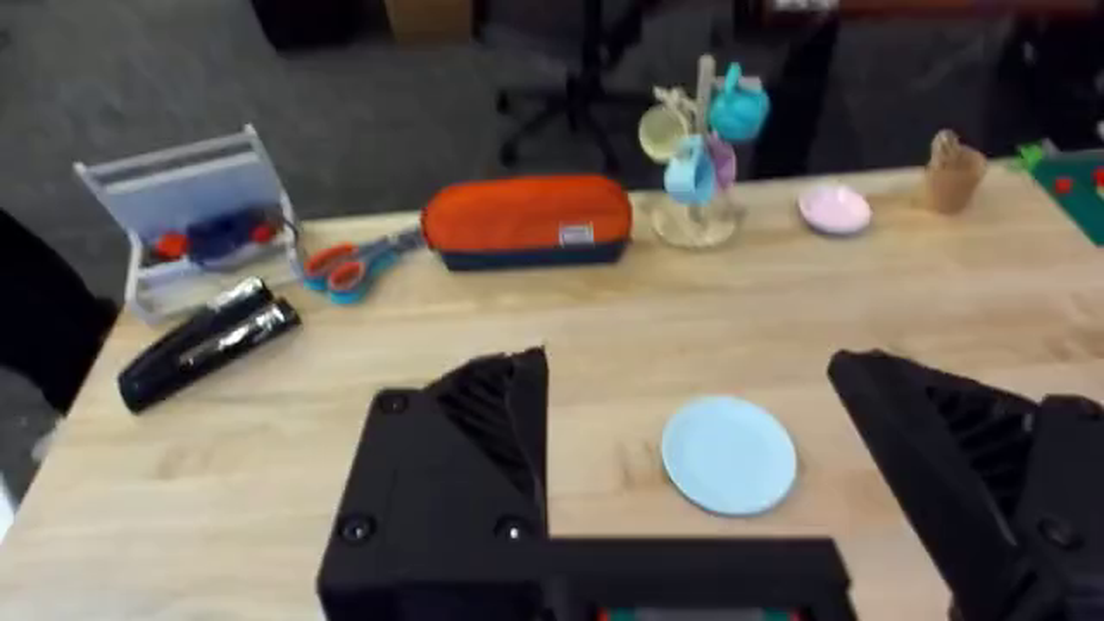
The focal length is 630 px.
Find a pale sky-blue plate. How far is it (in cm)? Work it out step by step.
Position in the image: (730, 456)
Opposite edges: (663, 456), (796, 456)
Size in pixels = 796 - 663 = 133 px
True size ≈ 11.4 cm
Distance from the camera = focal length * true size / size in pixels = 630 * 11.4 / 133 = 54.0 cm
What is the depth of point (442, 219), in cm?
70.6
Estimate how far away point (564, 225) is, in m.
0.70
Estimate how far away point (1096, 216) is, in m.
0.72
